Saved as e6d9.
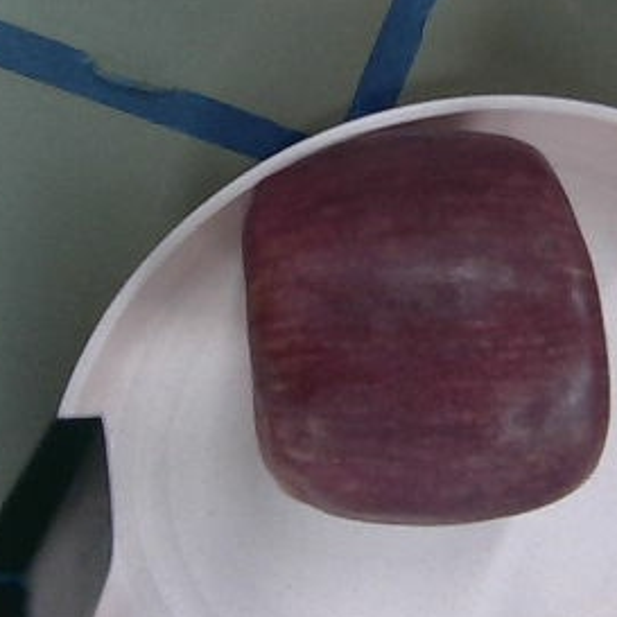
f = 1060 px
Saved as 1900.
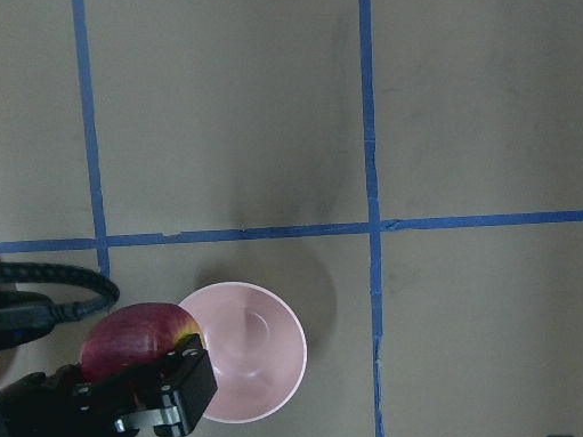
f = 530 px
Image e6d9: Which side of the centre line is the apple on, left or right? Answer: right
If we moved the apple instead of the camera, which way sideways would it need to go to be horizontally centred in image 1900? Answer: right
